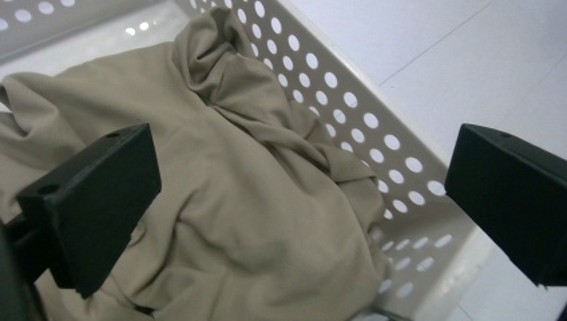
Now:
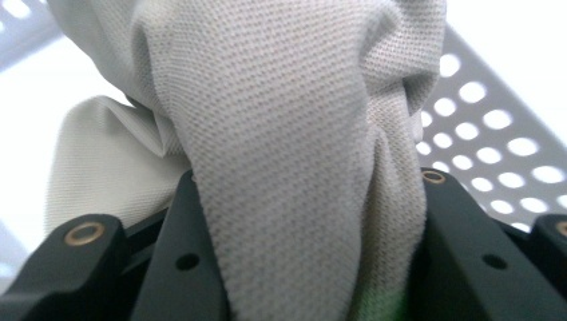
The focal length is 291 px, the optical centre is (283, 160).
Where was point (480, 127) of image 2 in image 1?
[345, 114]
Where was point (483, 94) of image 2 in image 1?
[338, 84]
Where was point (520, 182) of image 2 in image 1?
[382, 160]
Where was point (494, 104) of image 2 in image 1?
[345, 91]
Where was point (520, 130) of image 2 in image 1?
[365, 110]
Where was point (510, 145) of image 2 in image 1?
[365, 125]
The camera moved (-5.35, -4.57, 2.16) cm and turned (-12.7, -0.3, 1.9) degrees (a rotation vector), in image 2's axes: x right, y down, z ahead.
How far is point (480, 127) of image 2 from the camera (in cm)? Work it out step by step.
Match in image 1: (345, 114)
Lens distortion: small
Without the rotation = (345, 114) rotated by (12.7, 0.3, -1.9) degrees = (348, 42)
Parallax in x = 348 - 480 = -132 px
Pixels from centre = 348 - 283 = 65 px
Depth = (focal length * move right - pixels from centre * move ahead) / parallax = (291 * (-5.35) - 65 * 2.16) / (-132) = (-1556.85 - 140.4) / (-132) = -1697.25 / (-132) = 12.9 cm
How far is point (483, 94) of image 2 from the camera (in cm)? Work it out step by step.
Match in image 1: (338, 84)
Lens distortion: small
Without the rotation = (338, 84) rotated by (12.7, 0.3, -1.9) degrees = (341, 7)
Parallax in x = 341 - 483 = -142 px
Pixels from centre = 341 - 283 = 58 px
Depth = (focal length * move right - pixels from centre * move ahead) / parallax = (291 * (-5.35) - 58 * 2.16) / (-142) = (-1556.85 - 125.28) / (-142) = -1682.13 / (-142) = 11.8 cm
